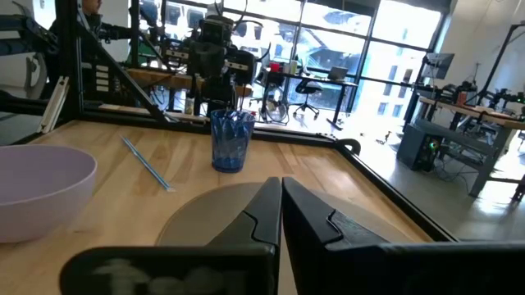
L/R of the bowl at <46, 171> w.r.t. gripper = left
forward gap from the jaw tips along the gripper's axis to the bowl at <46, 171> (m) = 0.224
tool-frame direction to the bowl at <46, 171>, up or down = down
